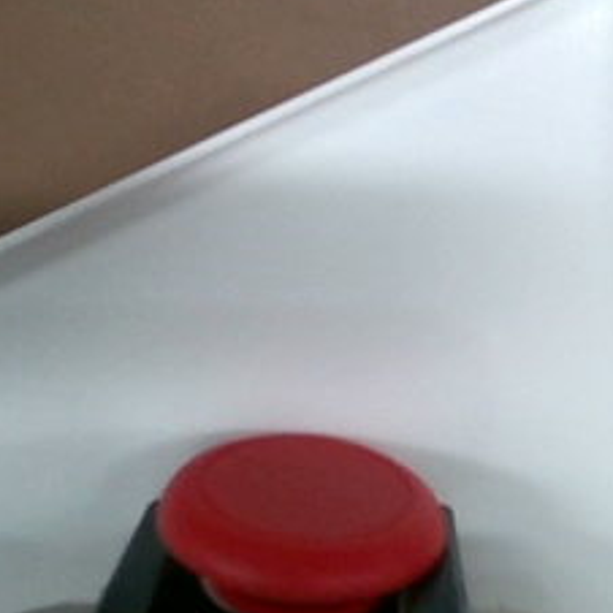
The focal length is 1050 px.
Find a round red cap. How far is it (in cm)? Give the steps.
Location: (307, 516)
Opposite edges: (158, 530), (448, 530)
Size in the image = 448 - 158 = 290 px
Real size ≈ 3.8 cm
Depth = focal length · real size / size in the image = 1050 · 3.8 / 290 = 13.8 cm
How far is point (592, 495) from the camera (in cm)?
16.3
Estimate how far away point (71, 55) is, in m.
0.301
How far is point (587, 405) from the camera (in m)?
0.160
